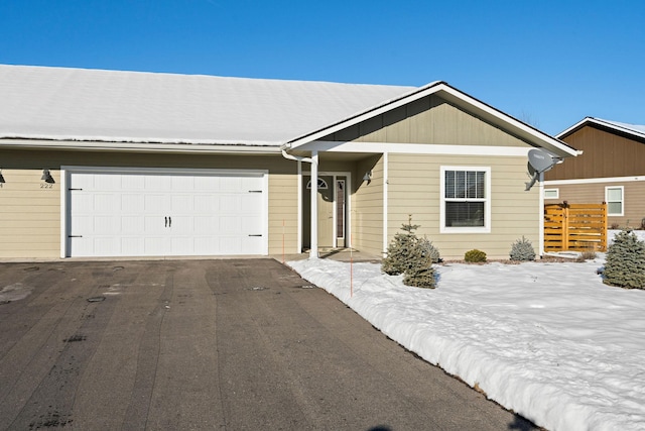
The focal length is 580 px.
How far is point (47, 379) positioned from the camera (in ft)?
16.9

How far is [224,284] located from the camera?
417 inches

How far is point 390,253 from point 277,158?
228 inches

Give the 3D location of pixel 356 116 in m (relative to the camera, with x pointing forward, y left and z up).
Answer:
(13.59, -0.79, 2.33)

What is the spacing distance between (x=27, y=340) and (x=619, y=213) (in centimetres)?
2634

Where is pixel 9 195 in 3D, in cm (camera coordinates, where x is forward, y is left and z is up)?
(1417, 769, 50)

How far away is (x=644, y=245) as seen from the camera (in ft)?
33.2

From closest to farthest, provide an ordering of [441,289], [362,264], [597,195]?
[441,289] → [362,264] → [597,195]

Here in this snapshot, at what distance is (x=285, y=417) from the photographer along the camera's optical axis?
4.34 metres

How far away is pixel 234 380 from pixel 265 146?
31.7 ft

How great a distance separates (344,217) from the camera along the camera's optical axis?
1700 centimetres

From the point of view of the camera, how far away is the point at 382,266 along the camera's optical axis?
35.0ft

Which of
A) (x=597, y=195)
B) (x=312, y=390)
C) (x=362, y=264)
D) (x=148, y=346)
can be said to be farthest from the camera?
(x=597, y=195)

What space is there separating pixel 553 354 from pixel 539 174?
10.3 metres

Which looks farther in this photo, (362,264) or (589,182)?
(589,182)

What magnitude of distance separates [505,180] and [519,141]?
3.58 ft

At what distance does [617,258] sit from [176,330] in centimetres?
761

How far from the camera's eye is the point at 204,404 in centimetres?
458

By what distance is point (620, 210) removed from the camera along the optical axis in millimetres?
26578

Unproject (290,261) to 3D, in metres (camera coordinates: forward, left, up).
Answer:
(13.48, 0.74, -1.08)

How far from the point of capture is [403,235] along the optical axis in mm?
10273

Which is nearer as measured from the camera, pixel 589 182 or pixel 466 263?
pixel 466 263

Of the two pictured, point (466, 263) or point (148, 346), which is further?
point (466, 263)
